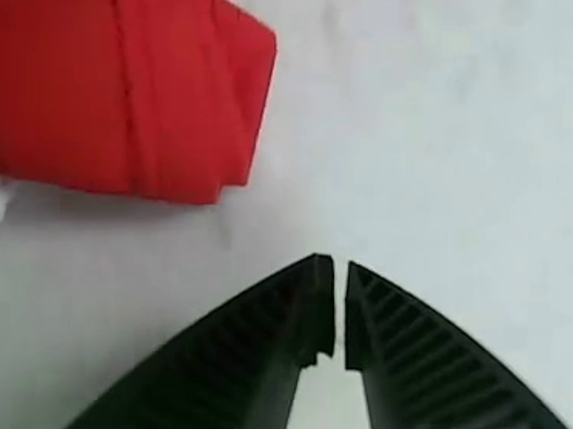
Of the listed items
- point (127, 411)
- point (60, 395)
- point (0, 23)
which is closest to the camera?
point (127, 411)

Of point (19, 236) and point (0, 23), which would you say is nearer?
point (0, 23)

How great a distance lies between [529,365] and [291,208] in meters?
0.07

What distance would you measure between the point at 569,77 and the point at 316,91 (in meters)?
0.07

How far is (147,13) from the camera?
132 mm

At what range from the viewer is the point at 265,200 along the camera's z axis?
0.524ft

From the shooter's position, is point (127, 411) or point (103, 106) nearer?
point (127, 411)

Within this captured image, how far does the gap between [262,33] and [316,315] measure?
0.218 ft

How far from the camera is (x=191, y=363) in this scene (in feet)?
0.34

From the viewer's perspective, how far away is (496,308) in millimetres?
159

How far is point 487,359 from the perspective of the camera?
4.03 inches

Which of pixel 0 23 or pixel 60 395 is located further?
pixel 60 395

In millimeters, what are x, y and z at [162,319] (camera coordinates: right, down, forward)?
(-26, 22, 154)

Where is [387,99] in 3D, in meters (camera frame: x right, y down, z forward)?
(0.024, -0.028, 0.166)

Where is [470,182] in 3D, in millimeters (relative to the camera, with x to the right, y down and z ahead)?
(44, -8, 164)

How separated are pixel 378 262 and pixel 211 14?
2.57 inches

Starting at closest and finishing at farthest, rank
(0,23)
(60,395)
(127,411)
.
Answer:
(127,411) < (0,23) < (60,395)

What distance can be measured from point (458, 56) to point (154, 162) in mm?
81

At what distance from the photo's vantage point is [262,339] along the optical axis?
0.11 metres

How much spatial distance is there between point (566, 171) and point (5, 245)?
12.9 cm

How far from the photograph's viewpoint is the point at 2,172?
13.4 centimetres

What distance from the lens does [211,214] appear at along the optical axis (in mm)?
159

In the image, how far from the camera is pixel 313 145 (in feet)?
0.53
